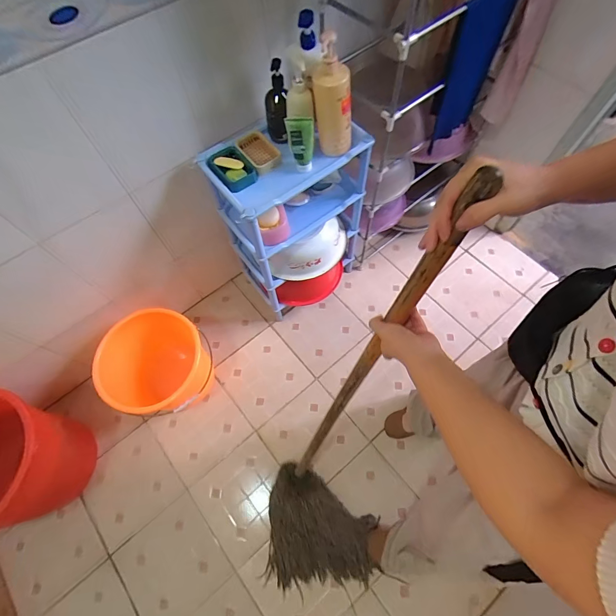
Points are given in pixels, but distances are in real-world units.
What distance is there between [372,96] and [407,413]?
105.9 centimetres

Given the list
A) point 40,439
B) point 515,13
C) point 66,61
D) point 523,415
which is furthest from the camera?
point 40,439

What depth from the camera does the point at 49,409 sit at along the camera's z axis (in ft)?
3.86

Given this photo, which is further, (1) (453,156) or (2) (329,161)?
(1) (453,156)

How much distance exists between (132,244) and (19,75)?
0.47 meters

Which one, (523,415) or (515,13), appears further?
(515,13)

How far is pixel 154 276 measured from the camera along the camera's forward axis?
3.869 feet

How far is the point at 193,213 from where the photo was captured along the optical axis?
106.3cm

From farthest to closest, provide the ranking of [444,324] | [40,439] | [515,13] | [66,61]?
1. [444,324]
2. [40,439]
3. [515,13]
4. [66,61]

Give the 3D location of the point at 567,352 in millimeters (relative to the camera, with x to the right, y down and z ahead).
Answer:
(260, 45, 339)

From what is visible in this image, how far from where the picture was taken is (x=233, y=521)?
1133 mm

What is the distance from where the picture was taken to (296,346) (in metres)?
1.36

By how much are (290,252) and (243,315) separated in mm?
551

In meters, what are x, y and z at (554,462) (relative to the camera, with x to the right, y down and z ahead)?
(0.211, 0.132, 0.290)

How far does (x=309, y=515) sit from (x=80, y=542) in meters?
0.75

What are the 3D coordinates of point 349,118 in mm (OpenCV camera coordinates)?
(101, -462, 825)

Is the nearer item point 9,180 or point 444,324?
point 9,180

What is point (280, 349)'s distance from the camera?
4.462ft

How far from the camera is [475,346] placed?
132.6cm

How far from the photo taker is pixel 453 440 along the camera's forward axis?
33.9 cm

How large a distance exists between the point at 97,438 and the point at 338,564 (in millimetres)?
921

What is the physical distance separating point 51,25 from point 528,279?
167.2 cm

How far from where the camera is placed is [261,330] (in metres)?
1.39
